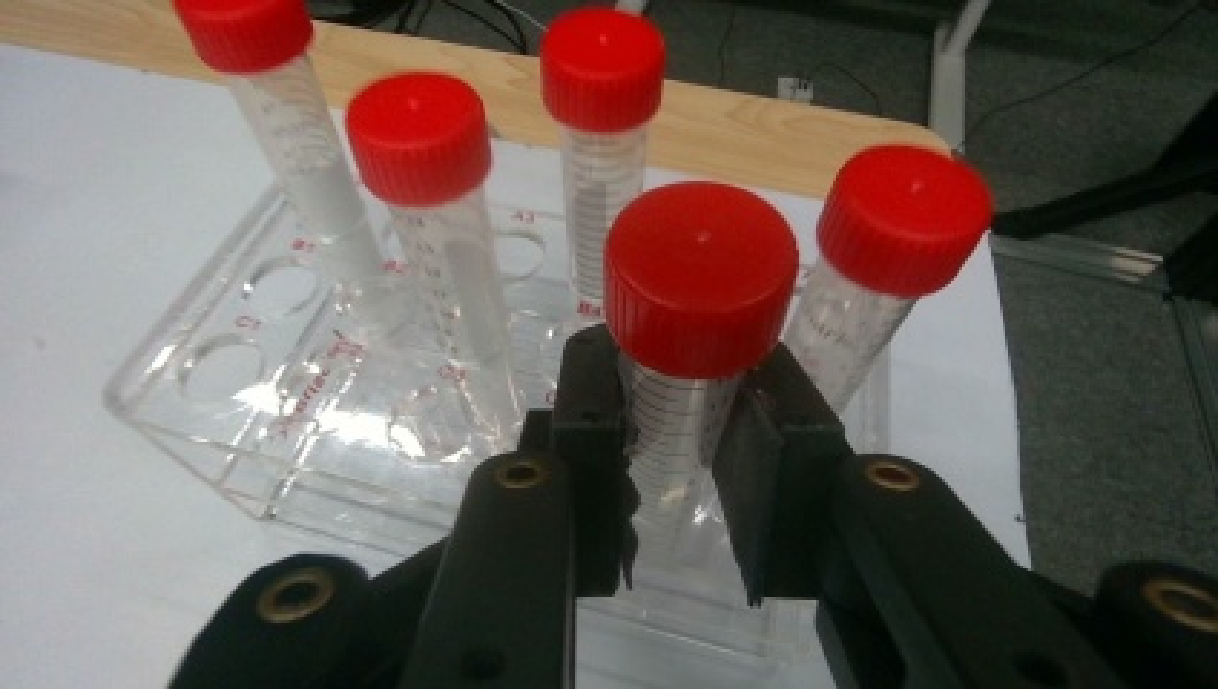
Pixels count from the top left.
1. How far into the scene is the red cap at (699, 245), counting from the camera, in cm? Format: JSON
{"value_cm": 5.5}
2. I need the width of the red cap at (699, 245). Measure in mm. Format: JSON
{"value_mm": 16}
